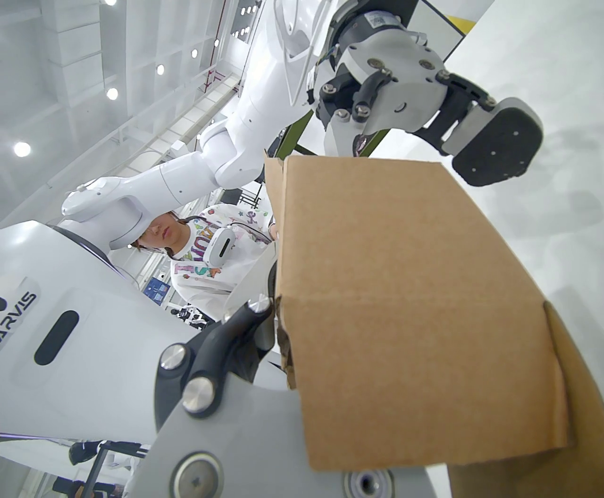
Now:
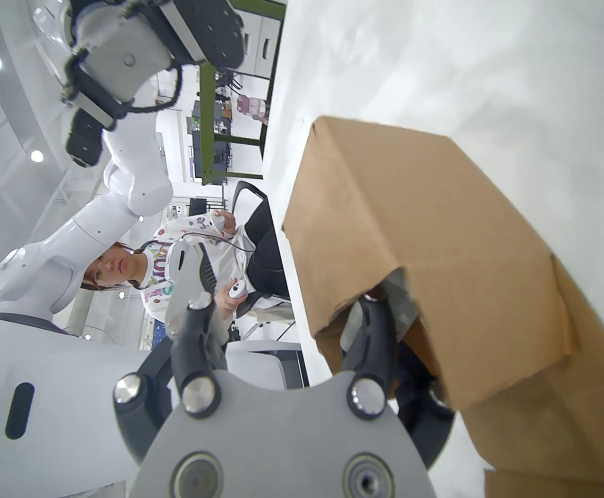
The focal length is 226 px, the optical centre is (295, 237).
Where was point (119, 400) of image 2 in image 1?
on the gripper
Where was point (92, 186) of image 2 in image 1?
[149, 139]
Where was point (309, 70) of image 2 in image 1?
hidden
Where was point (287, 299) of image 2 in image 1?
hidden
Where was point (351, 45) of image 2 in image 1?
hidden
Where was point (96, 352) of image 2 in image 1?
[137, 302]
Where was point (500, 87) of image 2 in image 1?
out of view
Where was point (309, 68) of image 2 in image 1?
hidden
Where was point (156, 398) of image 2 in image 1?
on the gripper
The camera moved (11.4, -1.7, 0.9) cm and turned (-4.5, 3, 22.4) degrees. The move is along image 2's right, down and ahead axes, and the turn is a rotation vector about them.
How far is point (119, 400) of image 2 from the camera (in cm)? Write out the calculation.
Match in image 1: it moves with the camera, so can't triangulate
Depth: about 6.3 cm
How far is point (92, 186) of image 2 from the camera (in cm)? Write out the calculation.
Match in image 1: (149, 139)
Lens distortion: too large to triangulate
Depth: about 511.9 cm
